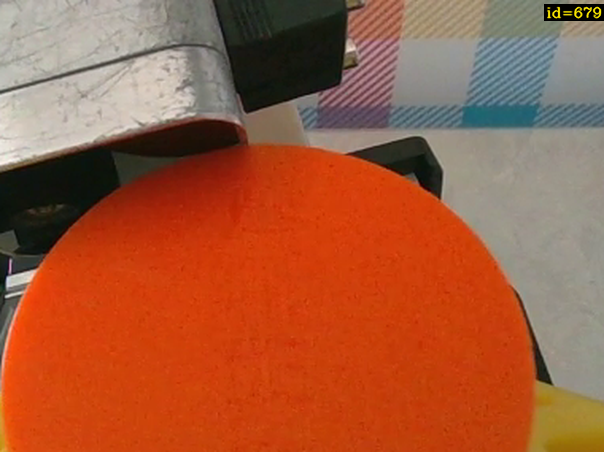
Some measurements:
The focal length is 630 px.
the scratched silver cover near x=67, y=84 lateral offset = left by 2cm
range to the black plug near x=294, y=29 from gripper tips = 6cm
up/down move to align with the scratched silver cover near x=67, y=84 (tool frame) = up by 5cm
